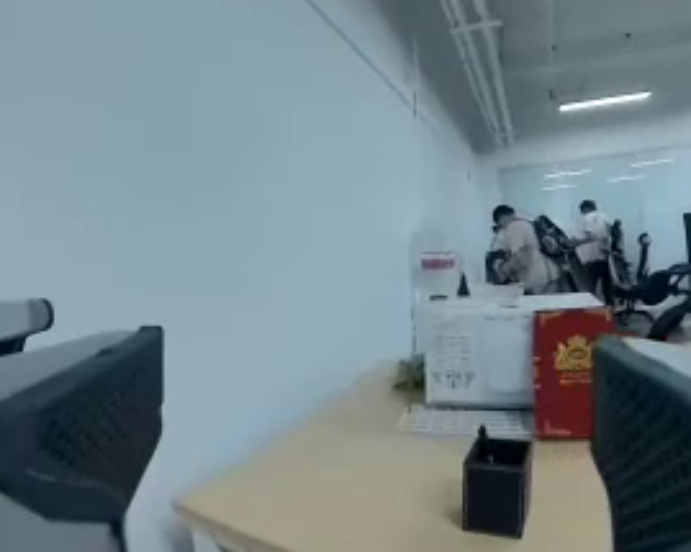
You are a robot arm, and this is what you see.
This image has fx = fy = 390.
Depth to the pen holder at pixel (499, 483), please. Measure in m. 0.53 metres
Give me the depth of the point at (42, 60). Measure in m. 0.49 metres
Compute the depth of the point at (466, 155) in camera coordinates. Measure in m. 4.75 metres
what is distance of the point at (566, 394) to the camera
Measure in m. 0.80 metres
